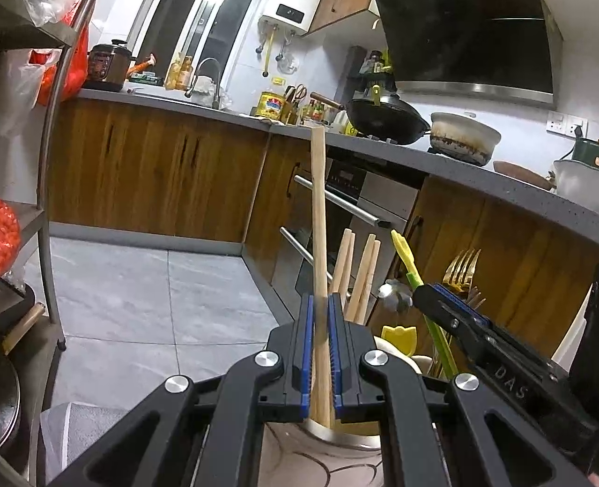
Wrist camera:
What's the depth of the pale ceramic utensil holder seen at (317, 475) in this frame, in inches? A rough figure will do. 4 inches.
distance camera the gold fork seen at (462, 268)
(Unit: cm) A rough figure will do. 22 centimetres.
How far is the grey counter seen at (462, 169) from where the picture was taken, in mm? 479 millimetres.
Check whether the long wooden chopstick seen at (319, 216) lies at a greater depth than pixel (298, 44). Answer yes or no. No.
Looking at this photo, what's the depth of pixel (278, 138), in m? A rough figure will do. 1.38 metres.
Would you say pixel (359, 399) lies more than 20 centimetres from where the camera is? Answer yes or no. No.
